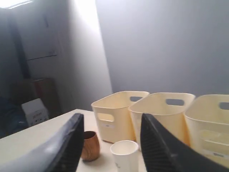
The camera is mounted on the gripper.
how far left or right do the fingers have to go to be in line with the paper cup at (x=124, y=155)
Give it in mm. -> right: 30 mm
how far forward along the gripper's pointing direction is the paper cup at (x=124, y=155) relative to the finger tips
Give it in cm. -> around 23.6 cm
